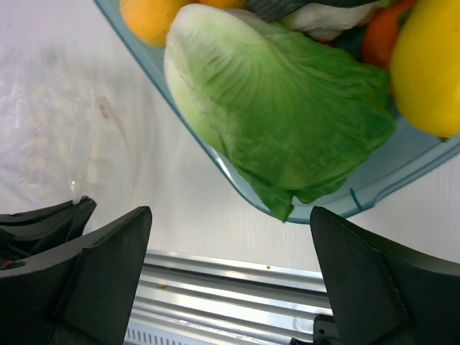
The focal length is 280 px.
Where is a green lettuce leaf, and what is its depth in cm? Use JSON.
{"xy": [282, 102], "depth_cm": 16.2}
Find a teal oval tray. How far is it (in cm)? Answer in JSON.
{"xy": [412, 152], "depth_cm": 19.7}
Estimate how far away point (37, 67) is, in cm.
42.0
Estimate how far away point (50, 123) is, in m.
0.43
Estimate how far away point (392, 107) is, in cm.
19.2
